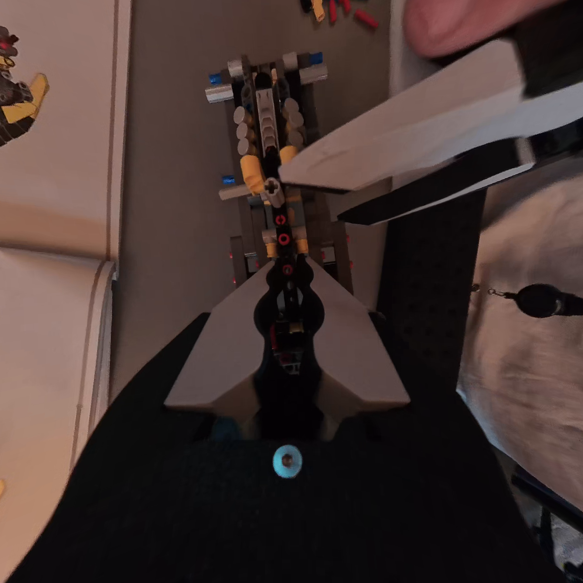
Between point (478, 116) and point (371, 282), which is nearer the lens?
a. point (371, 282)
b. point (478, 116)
b
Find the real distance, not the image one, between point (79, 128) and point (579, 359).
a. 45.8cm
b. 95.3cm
a
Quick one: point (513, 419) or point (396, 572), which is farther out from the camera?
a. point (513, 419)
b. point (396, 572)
a
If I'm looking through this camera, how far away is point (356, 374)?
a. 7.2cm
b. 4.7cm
a
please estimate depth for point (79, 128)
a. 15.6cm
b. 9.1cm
a
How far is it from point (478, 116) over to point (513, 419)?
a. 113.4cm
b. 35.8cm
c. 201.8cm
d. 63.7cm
b
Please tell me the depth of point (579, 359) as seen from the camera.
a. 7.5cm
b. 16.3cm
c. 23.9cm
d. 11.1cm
c
